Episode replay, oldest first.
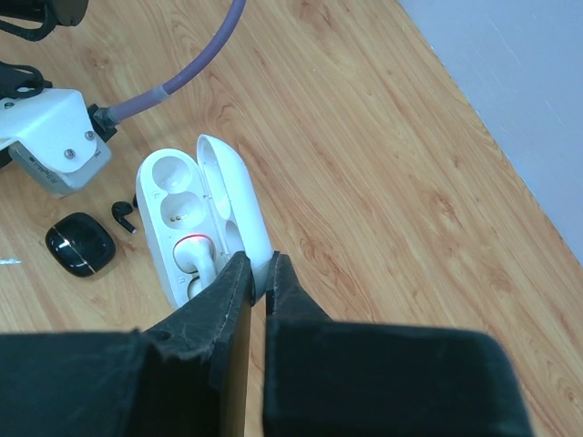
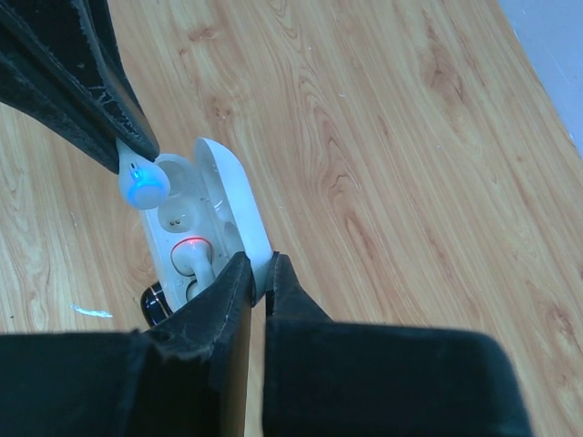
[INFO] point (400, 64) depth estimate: 467 mm
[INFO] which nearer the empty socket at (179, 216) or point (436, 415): point (436, 415)
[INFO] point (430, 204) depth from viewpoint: 429 mm
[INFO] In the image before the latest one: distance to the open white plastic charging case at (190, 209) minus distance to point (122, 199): -211 mm
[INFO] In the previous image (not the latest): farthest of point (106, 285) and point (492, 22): point (492, 22)
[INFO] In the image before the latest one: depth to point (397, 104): 522 mm
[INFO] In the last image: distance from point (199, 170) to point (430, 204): 335 mm
